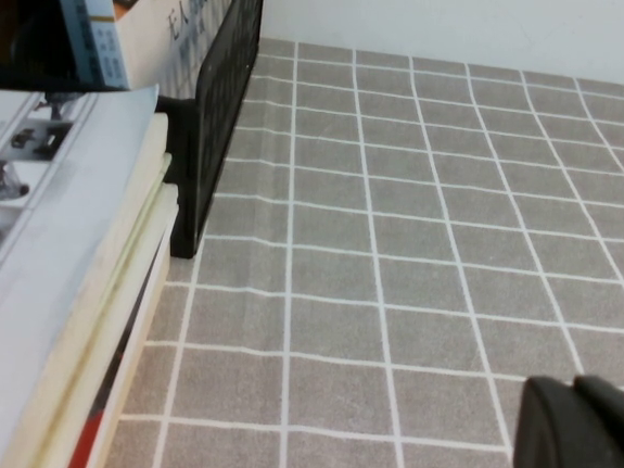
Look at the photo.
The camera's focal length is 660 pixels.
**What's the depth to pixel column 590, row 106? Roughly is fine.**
approx. 0.56 m

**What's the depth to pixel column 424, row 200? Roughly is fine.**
approx. 0.42 m

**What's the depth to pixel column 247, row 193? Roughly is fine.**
approx. 0.40 m

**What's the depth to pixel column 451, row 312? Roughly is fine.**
approx. 0.35 m

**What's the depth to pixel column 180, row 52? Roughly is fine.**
approx. 0.38 m

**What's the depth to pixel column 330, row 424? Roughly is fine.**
approx. 0.28 m

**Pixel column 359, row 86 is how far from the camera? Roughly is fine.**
approx. 0.53 m

